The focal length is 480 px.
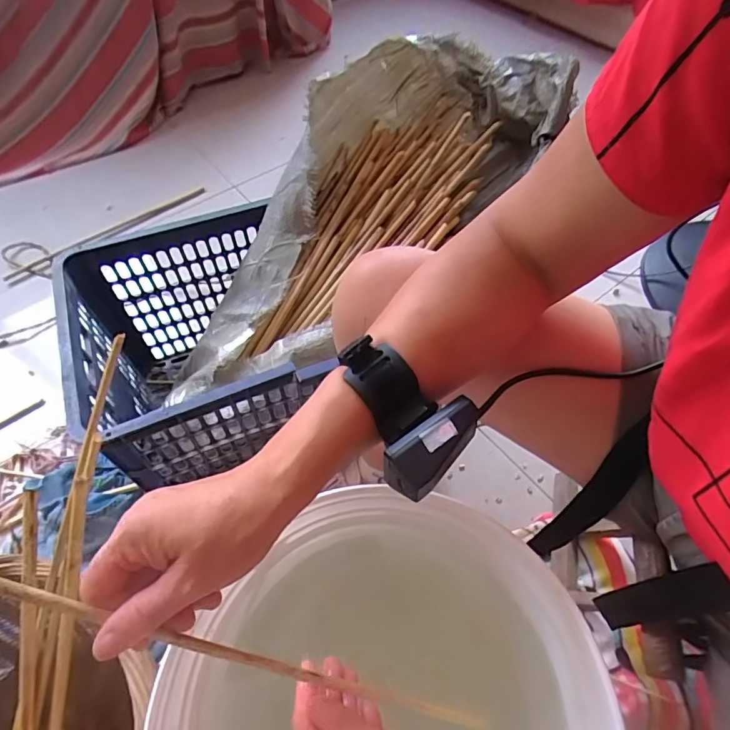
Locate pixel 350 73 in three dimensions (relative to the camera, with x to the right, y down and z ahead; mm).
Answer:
(-20, -394, 644)

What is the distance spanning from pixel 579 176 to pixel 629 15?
160.5cm

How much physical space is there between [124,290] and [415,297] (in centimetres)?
60.4

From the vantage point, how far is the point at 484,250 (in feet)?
1.037

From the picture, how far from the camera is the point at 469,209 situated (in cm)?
66.2

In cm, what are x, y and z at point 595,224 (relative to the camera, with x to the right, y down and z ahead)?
(13.2, -8.0, 27.2)

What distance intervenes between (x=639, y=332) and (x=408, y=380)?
25.0cm

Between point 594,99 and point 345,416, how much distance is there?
0.694 ft

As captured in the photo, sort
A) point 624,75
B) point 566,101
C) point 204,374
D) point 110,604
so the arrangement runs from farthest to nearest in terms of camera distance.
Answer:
1. point 204,374
2. point 566,101
3. point 110,604
4. point 624,75

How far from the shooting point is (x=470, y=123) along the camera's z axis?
67.7 centimetres

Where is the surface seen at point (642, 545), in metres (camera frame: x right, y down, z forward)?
(0.275, 0.179, 0.473)

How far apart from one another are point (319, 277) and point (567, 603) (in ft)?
1.623

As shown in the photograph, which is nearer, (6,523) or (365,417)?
(365,417)

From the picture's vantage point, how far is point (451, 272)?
316mm

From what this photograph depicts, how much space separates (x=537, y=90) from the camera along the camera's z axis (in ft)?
1.959

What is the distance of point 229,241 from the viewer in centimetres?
75.1

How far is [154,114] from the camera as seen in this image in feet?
4.408

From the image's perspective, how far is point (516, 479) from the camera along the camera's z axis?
0.777m

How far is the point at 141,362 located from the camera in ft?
2.821

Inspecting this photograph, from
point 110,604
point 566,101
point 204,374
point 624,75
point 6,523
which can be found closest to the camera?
point 624,75

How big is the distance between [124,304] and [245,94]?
1165 mm

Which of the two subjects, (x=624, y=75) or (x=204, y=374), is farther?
(x=204, y=374)

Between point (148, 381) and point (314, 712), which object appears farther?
point (148, 381)
